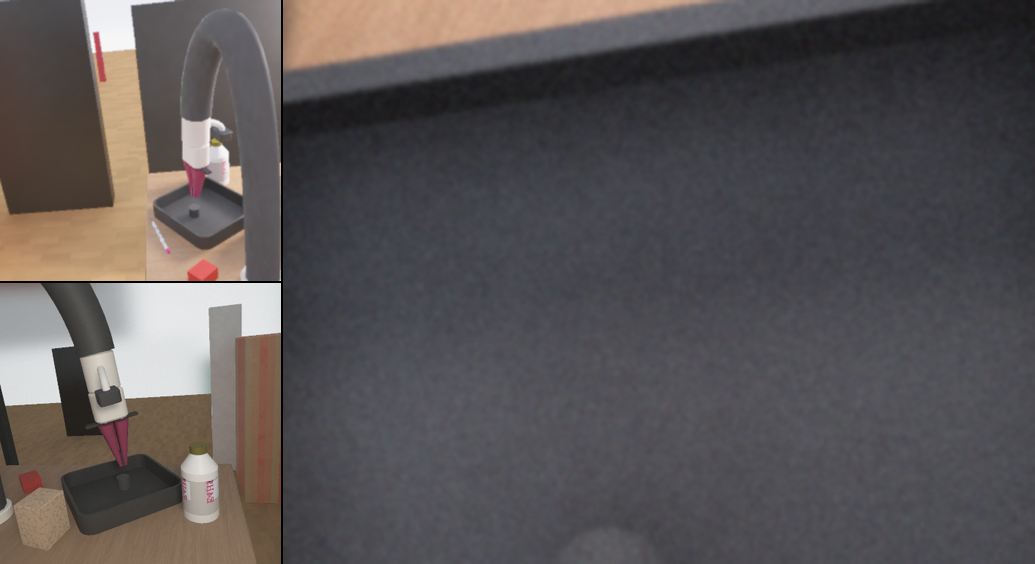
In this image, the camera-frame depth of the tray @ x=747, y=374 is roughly 21 centimeters.
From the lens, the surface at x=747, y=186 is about 21 centimeters away.
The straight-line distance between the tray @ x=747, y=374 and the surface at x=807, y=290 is 2 centimeters.
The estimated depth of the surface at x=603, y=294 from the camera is 21 centimeters.
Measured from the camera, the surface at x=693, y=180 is 21 centimeters away.
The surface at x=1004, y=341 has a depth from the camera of 20 centimeters.
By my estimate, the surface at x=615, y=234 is 21 centimeters from the camera.
